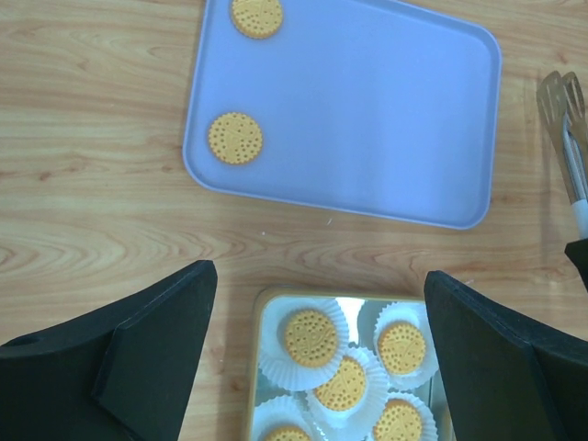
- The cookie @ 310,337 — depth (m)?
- 0.347 m
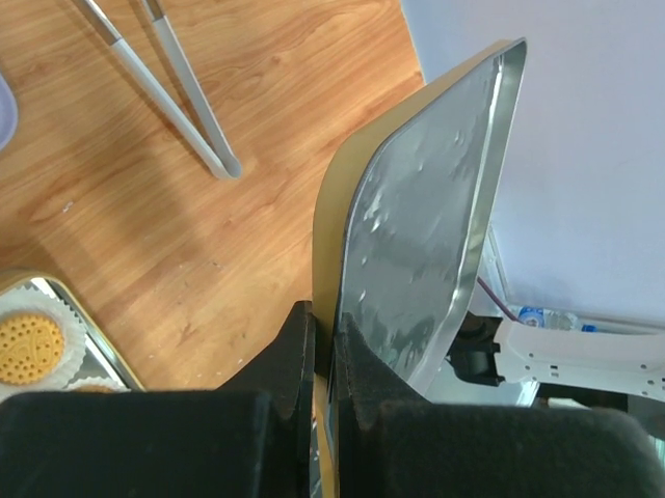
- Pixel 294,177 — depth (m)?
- 0.500 m
